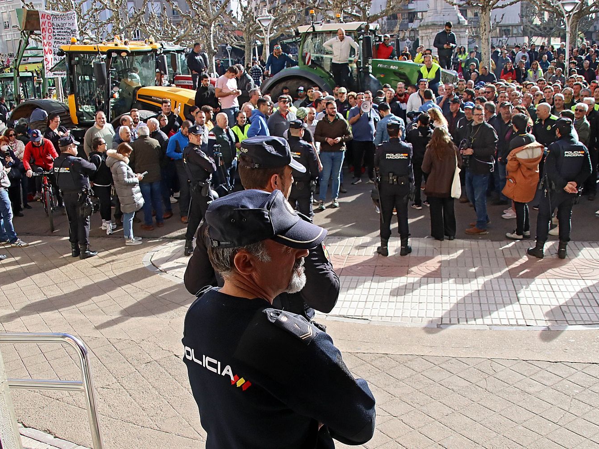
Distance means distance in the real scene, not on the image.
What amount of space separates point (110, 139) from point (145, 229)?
2182 mm

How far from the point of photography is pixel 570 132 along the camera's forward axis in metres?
7.96

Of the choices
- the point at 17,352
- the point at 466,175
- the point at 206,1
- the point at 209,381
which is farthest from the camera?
the point at 206,1

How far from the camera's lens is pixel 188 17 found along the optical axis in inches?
1432

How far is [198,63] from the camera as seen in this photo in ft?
52.6

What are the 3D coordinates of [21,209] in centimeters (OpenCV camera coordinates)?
(-558, -30, 1231)

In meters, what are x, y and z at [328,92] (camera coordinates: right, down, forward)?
(0.74, -3.35, 15.59)

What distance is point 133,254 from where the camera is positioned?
9249 millimetres

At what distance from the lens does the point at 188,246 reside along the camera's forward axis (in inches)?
353

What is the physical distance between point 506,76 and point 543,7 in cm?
1135

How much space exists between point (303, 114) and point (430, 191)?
3.94 m

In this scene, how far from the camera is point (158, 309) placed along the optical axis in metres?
7.05

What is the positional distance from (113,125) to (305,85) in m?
5.23

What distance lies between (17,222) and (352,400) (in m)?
11.0

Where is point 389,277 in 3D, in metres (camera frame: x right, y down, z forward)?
(1.15, 0.68, 7.79)

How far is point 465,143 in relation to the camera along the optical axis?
9.62 m

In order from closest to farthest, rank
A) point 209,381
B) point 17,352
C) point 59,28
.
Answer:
point 209,381 < point 17,352 < point 59,28

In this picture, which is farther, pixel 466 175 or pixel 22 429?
pixel 466 175

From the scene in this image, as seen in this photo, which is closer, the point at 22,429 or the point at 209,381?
the point at 209,381

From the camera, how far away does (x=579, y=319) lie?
6.36 meters

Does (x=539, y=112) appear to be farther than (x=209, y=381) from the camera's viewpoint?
Yes

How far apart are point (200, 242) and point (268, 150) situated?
4.17 ft

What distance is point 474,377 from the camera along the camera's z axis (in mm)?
5290
